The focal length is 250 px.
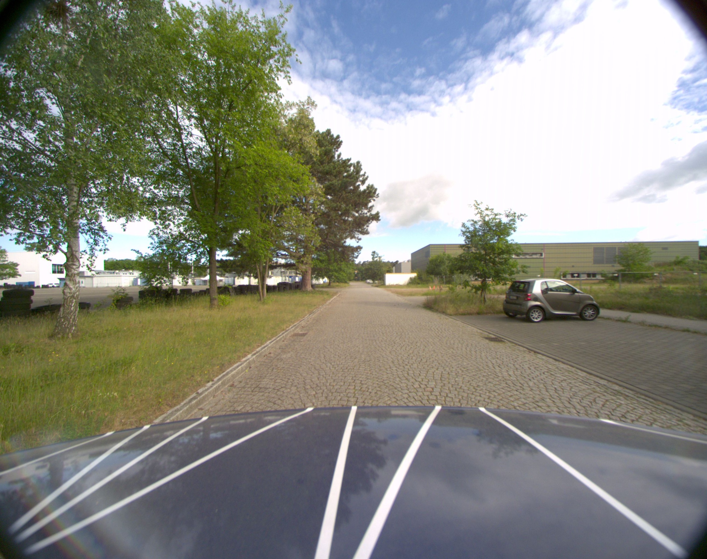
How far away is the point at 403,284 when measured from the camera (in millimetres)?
49801

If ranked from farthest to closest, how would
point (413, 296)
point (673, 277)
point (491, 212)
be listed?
point (673, 277), point (413, 296), point (491, 212)

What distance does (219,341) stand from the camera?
527cm

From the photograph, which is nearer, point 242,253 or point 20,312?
point 20,312

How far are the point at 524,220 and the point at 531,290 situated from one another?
4.55 m

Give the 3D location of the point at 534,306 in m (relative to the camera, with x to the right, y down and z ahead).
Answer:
(6.37, 0.87, 8.82)

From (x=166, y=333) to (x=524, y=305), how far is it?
1129 centimetres

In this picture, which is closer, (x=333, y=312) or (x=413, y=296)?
(x=333, y=312)

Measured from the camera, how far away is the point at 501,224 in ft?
39.8

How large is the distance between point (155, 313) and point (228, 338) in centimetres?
673

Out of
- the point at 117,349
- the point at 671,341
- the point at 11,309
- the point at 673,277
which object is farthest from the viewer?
the point at 673,277

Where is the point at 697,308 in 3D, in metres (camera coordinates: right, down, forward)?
(12.40, 0.93, 8.97)

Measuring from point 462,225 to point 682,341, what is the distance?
8.36 meters

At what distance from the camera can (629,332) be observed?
7423mm

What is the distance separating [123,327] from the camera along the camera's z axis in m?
6.86

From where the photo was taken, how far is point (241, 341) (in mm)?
5993

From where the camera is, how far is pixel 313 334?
8.03 m

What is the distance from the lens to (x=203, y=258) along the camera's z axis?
34.0 ft

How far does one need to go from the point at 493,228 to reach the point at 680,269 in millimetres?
62429

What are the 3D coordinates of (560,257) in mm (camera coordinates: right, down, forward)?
(52258, -6301, 63217)

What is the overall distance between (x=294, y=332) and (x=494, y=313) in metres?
8.66

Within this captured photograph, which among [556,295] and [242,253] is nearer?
[556,295]

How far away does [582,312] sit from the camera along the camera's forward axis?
8.70 meters
